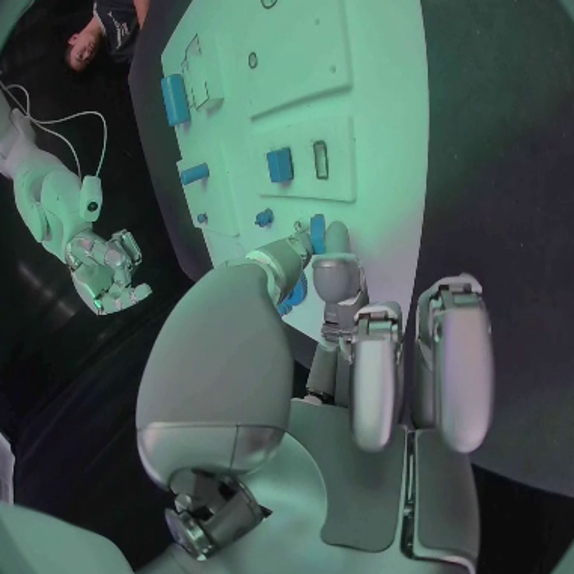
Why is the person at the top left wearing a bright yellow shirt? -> The person's shirt is dark, not bright yellow.
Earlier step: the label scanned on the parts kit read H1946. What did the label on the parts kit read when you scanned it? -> It read H1946.
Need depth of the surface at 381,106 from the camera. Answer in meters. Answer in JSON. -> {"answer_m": 0.106}
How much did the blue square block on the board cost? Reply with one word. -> Unknown
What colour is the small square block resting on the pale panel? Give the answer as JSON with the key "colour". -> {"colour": "blue"}
